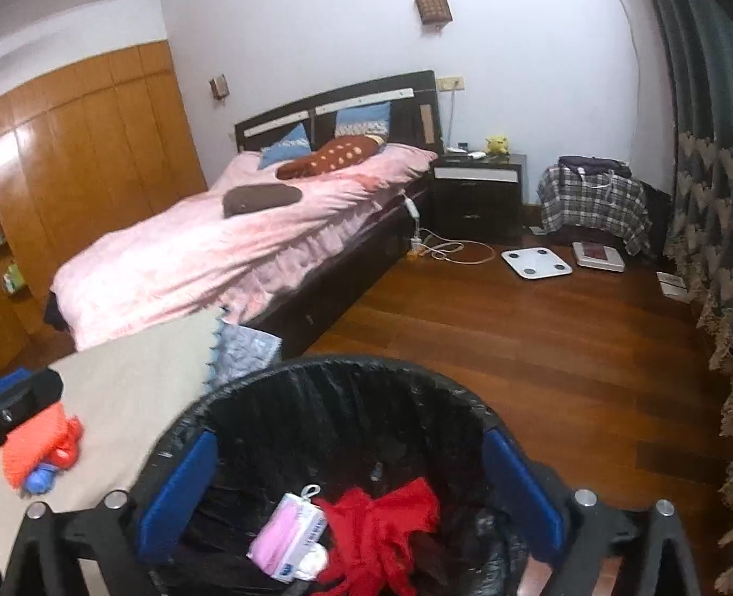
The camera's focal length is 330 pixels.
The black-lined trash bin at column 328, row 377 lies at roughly 0.36m from the camera.
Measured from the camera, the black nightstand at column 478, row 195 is 1.65m away.
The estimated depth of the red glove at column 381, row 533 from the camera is 0.27m.
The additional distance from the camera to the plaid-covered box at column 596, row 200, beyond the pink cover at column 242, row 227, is 0.37m.
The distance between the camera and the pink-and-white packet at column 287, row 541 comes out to 0.28m.
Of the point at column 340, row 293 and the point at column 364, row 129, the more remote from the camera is the point at column 364, row 129.
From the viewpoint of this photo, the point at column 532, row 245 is 1.67m away.
